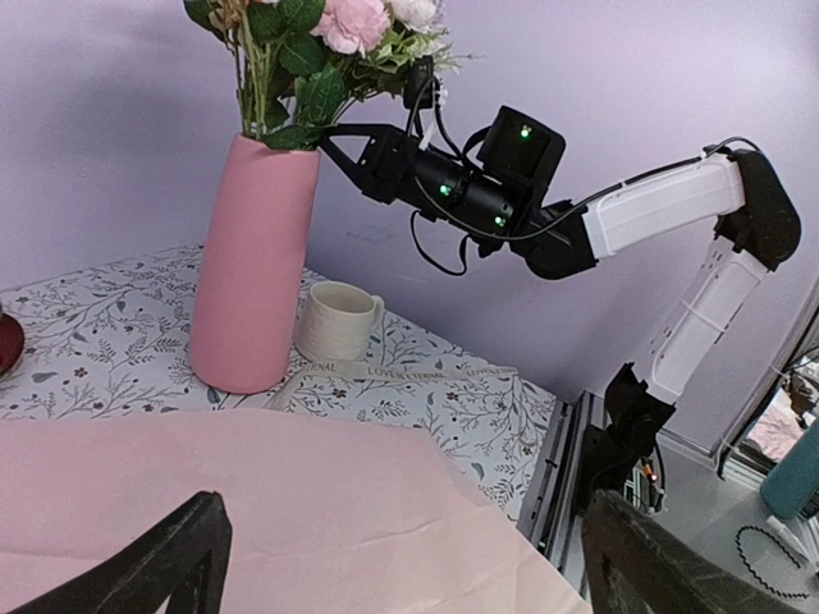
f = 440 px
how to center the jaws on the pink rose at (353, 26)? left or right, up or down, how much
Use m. 0.041 m left; 0.155 m up
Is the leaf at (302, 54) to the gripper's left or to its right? left
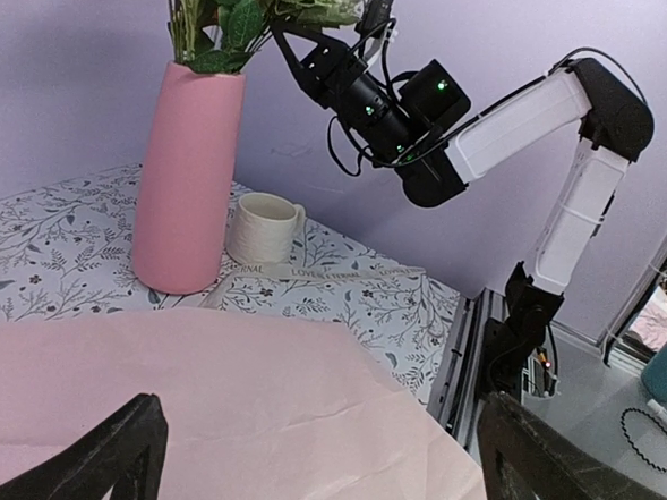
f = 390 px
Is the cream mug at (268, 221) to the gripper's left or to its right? left
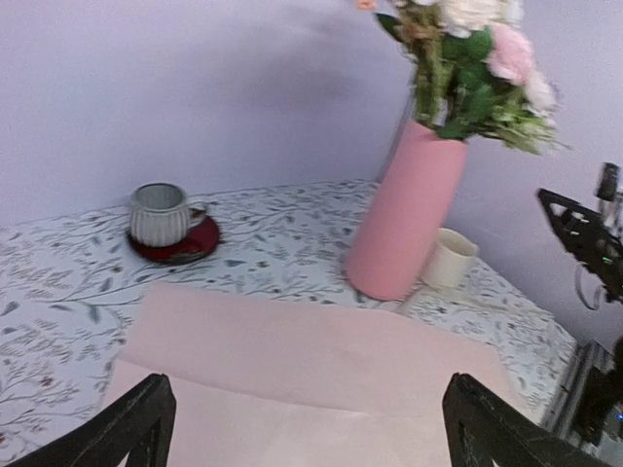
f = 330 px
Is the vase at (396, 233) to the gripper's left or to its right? right
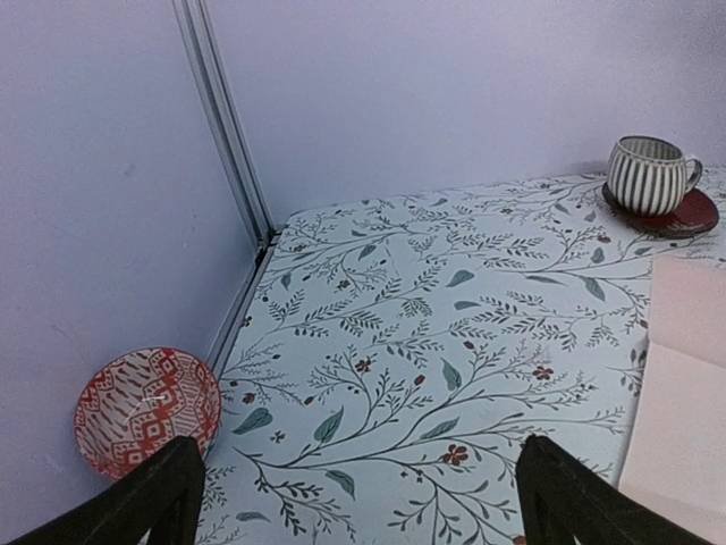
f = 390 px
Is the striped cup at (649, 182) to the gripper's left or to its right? right
